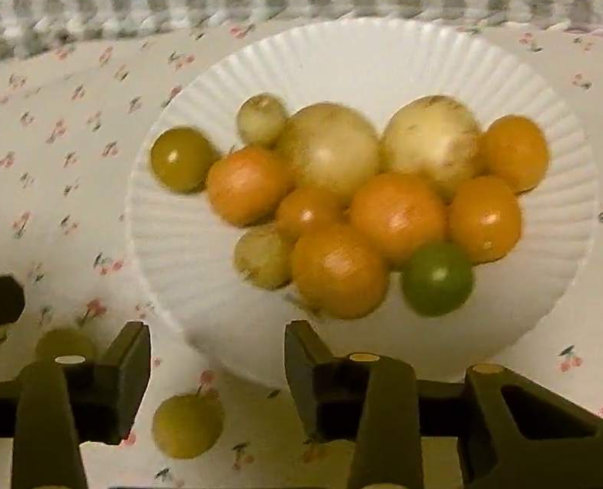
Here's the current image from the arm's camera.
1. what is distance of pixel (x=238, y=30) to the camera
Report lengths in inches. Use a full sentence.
Pixel (x=238, y=30) has a depth from the camera of 14.6 in.
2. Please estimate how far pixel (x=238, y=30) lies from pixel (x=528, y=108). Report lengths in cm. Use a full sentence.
Taking depth into account, pixel (x=238, y=30) and pixel (x=528, y=108) are 20.8 cm apart.
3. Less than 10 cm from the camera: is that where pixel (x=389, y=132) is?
nope
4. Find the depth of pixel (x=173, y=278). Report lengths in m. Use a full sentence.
The z-distance from the camera to pixel (x=173, y=278) is 0.233 m.
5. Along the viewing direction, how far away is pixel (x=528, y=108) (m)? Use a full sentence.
The depth of pixel (x=528, y=108) is 0.261 m.
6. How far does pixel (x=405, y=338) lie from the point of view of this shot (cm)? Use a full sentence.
Pixel (x=405, y=338) has a depth from the camera of 21.4 cm.
